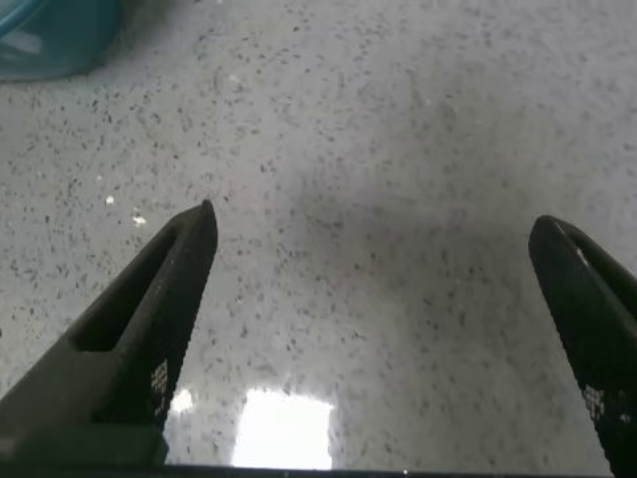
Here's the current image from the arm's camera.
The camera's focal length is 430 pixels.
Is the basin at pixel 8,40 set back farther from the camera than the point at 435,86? nope
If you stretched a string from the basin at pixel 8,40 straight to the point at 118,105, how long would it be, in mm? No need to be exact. 72 mm
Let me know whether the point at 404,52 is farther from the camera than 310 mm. nope
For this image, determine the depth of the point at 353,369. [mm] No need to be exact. 219 mm
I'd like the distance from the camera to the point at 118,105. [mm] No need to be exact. 248 mm
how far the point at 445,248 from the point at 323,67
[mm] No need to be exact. 121 mm
